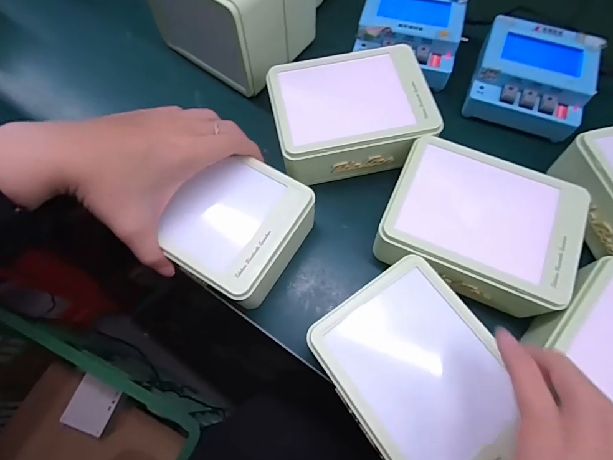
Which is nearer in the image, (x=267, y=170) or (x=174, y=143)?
(x=174, y=143)

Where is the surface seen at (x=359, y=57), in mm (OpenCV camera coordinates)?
(50, -162, 338)

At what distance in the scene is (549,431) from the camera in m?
0.16

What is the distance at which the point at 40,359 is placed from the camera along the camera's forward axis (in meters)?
0.83

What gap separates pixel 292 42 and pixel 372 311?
0.960ft

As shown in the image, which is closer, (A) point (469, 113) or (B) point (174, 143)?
(B) point (174, 143)

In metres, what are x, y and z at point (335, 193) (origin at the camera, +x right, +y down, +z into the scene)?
(0.027, -0.034, 0.337)

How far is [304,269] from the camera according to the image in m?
0.32

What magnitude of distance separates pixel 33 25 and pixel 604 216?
682 millimetres

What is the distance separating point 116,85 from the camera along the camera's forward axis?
19.25 inches

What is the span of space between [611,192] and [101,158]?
0.37 meters

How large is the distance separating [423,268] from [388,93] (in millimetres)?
164

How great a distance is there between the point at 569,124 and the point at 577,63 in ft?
0.20

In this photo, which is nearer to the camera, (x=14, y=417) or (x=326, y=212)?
(x=326, y=212)

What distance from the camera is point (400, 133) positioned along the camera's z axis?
1.000 ft

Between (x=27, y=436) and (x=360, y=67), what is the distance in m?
0.98

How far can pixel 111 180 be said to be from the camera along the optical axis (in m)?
0.23

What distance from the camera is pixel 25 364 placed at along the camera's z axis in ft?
2.62

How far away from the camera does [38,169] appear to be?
0.21 m

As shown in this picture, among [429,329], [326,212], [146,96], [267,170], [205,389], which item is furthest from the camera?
[205,389]

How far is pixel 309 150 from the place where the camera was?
0.30m

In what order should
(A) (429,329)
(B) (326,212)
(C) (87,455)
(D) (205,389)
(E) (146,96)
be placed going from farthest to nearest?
(D) (205,389) → (C) (87,455) → (E) (146,96) → (B) (326,212) → (A) (429,329)

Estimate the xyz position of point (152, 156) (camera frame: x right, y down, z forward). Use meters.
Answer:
(-0.104, -0.050, 0.246)
